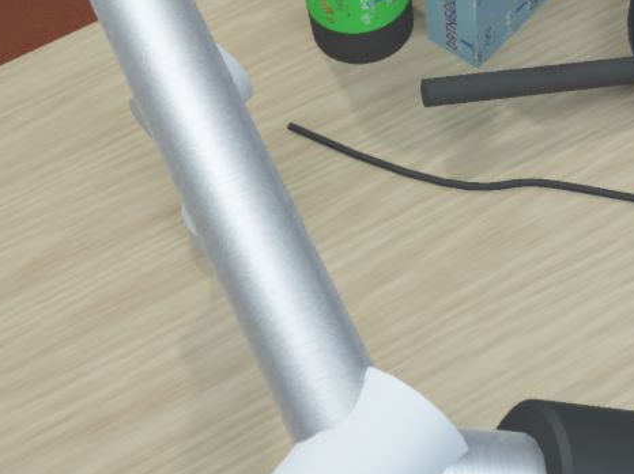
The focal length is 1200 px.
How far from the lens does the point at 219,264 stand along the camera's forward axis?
1.649 ft

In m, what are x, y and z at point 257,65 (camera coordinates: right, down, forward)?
(-0.050, -0.146, 1.026)

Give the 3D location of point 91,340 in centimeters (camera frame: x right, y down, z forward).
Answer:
(-16.9, 7.8, 90.9)

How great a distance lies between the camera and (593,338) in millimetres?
853

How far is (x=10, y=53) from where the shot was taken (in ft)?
6.797

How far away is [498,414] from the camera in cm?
83.3

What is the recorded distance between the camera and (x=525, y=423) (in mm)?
507

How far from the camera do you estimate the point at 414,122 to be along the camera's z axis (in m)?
0.972

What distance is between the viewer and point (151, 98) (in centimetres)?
52.6

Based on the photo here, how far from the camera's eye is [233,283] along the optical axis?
1.631ft

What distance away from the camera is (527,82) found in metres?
0.905

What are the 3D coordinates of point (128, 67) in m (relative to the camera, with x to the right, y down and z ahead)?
(-0.084, -0.075, 0.536)
